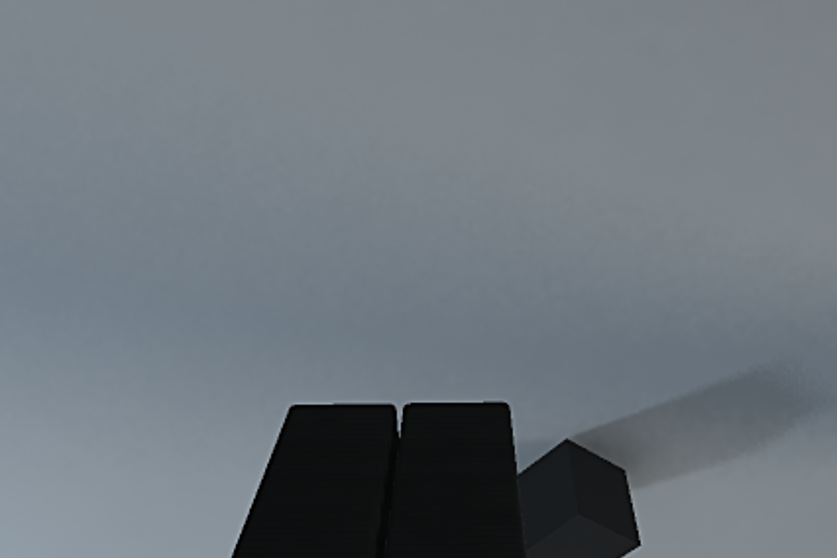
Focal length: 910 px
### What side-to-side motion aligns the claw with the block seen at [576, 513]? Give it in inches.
That's 1.2 inches to the right.

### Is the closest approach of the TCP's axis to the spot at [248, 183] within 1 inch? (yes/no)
No

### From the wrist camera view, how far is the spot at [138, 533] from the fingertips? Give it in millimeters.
Close to 247 millimeters.

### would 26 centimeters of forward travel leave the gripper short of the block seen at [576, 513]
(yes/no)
No

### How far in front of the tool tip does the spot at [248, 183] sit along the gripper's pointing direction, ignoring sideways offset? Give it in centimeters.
Something like 12.6 centimeters.

